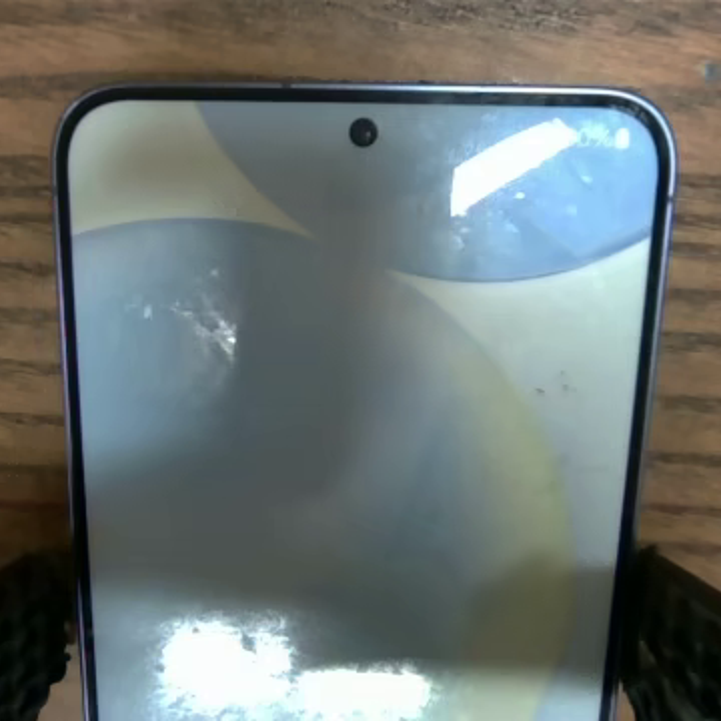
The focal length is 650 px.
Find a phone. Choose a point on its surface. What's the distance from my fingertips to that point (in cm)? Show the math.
Where the fingertips would meet: at (315, 592), depth ≈ 9.5 cm
Phone: at (363, 257), depth ≈ 8.4 cm
Ahead = object depth - fingertip depth = 8.4 - 9.5 = -1.1 cm
Right of the fingertips ≈ 0.6 cm
Down from the fingertips ≈ -4.7 cm
Total distance = √(ahead² + right² + down²) = √((-1.1)² + 0.6² + (-4.7)²) = 4.9 cm
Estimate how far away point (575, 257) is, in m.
0.084
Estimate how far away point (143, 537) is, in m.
0.091
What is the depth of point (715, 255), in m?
0.089
